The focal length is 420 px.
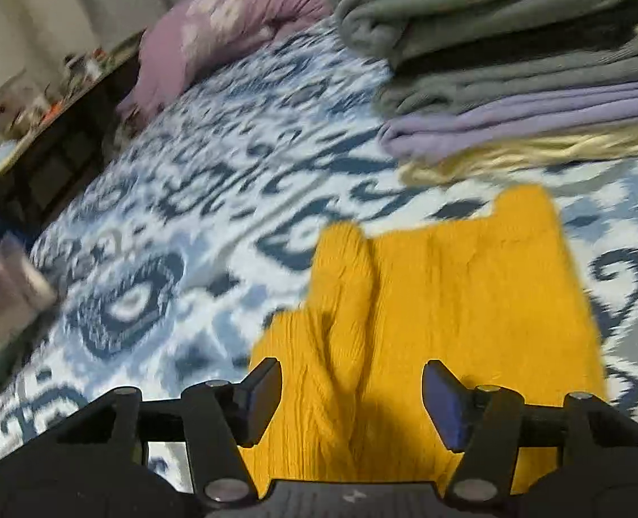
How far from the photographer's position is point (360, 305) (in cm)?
25.2

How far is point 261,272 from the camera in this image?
34.9cm

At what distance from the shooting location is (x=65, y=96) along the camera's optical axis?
151.1 cm

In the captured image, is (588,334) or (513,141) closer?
(588,334)

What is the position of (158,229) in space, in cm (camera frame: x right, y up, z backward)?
(-20.8, 3.9, -51.8)

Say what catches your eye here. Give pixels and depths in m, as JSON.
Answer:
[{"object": "sweater", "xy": [470, 294], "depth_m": 0.208}, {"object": "purple pillow", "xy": [232, 22], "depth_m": 0.992}, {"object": "low table", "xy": [59, 166], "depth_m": 1.832}]

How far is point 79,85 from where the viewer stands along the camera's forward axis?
1492 millimetres

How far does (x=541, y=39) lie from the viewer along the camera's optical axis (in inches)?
9.62

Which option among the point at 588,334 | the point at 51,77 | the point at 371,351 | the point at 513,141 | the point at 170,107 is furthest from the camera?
the point at 51,77

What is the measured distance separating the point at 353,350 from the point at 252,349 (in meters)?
0.078

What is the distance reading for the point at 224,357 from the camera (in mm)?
296

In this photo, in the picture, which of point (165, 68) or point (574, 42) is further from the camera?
point (165, 68)

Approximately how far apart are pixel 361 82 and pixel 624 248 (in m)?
0.451

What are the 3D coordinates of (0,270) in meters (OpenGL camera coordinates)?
(-0.424, -0.013, -0.442)

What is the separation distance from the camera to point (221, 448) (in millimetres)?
68

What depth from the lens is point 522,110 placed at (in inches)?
10.30

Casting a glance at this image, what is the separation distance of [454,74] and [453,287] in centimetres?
16.8

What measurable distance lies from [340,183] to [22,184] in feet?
4.942
